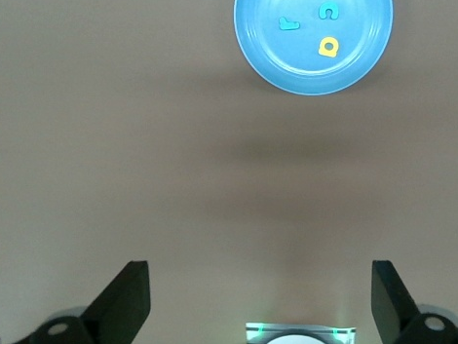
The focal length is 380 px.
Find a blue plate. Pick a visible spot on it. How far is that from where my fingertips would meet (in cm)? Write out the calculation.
Where the fingertips would meet: at (261, 268), depth ≈ 16.4 cm
Blue plate: at (314, 2), depth ≈ 48.3 cm
Forward = object depth − fingertip depth = 48.3 − 16.4 = 31.9 cm
Right of the fingertips ≈ 4.7 cm
Down from the fingertips ≈ -22.1 cm
Total distance = √(forward² + right² + down²) = √(31.9² + 4.7² + (-22.1)²) = 39.1 cm
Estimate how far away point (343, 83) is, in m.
0.500
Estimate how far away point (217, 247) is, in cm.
61.7
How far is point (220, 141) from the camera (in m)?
0.555
